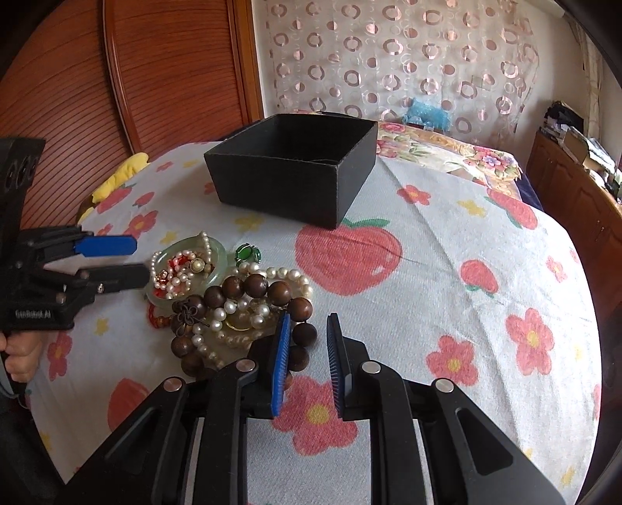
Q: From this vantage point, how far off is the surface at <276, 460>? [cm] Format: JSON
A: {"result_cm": 8.5}
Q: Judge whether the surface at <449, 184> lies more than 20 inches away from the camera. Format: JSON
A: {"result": false}
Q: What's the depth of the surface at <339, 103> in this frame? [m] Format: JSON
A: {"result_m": 1.722}
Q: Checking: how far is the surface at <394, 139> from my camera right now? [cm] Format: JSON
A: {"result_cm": 101.8}
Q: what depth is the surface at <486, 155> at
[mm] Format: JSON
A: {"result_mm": 888}
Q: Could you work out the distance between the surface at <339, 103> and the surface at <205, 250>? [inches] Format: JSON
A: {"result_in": 82.0}
